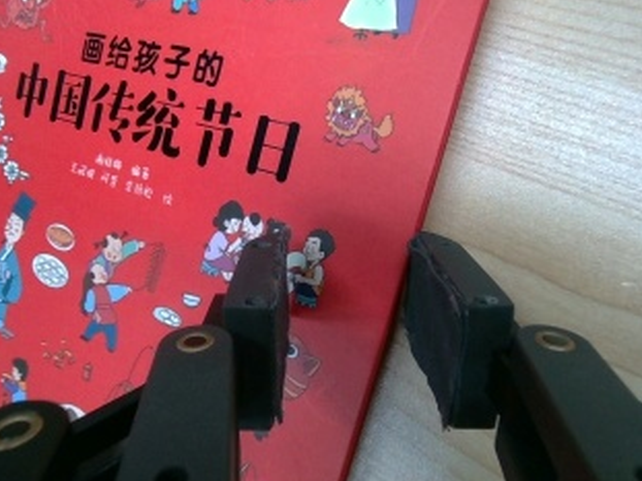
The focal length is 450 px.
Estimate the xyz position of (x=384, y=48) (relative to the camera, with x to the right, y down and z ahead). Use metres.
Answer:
(0.015, -0.047, 0.109)

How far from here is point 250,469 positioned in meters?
0.124

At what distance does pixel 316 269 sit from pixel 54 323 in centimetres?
9.5

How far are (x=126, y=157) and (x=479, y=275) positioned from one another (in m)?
0.108

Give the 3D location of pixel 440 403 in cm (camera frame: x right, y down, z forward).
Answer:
(2.1, 2.9, 8.0)

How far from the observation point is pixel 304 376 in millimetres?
119

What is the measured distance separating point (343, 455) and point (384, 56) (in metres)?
0.102

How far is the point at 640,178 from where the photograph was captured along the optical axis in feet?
0.315

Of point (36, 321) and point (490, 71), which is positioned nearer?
point (490, 71)

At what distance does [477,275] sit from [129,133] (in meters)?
0.110

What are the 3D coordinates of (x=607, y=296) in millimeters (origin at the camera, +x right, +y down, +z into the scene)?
(63, 12, 99)

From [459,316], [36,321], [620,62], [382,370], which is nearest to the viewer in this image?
[459,316]

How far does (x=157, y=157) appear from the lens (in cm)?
13.1

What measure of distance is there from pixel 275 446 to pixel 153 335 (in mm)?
48

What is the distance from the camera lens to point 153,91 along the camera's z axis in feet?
0.429

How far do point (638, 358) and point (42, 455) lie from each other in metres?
0.110

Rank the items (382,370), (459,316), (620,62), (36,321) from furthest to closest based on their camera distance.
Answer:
(36,321), (382,370), (620,62), (459,316)

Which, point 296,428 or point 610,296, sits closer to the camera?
point 610,296

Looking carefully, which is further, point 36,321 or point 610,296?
point 36,321

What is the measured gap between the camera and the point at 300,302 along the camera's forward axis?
0.387 ft

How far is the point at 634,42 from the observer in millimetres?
96

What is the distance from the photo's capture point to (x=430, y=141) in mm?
107

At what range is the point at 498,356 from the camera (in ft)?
0.230
